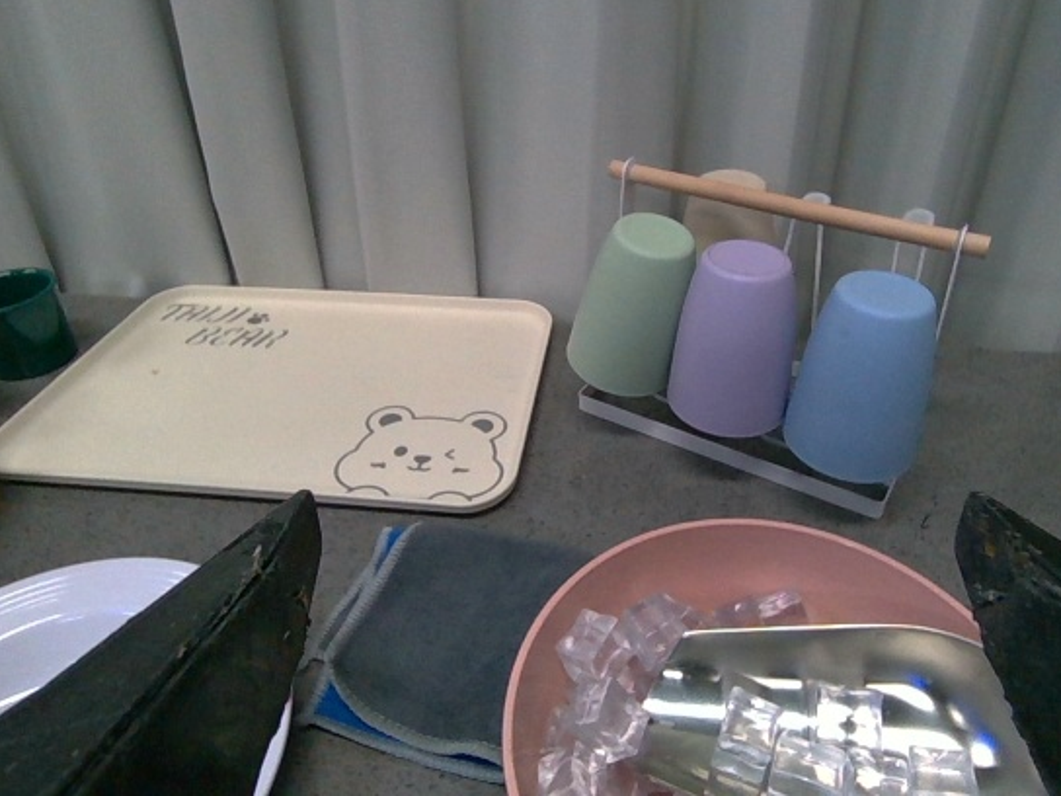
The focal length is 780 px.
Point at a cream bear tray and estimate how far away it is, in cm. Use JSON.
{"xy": [355, 397], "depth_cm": 61.2}
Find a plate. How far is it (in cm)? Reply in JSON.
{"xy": [14, 638], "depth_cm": 39.8}
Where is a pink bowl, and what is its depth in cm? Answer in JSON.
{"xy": [707, 562], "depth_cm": 36.0}
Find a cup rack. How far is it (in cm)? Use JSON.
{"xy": [763, 455], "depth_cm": 52.1}
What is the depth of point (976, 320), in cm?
69.6
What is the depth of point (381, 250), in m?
0.707
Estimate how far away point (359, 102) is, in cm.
62.0
